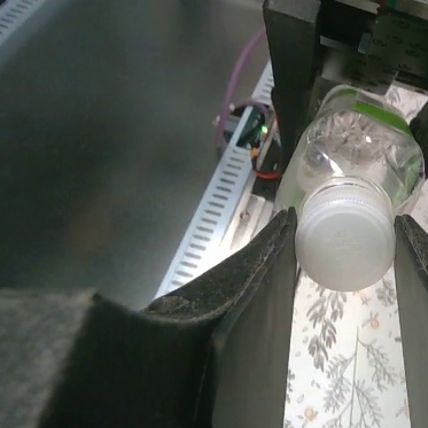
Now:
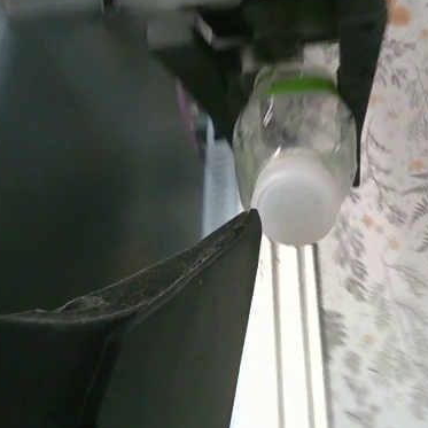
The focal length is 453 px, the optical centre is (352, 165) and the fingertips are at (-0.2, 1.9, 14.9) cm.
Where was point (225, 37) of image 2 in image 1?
[328, 37]
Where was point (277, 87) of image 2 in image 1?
[362, 107]
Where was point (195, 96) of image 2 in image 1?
[273, 77]
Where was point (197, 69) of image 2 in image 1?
[301, 50]
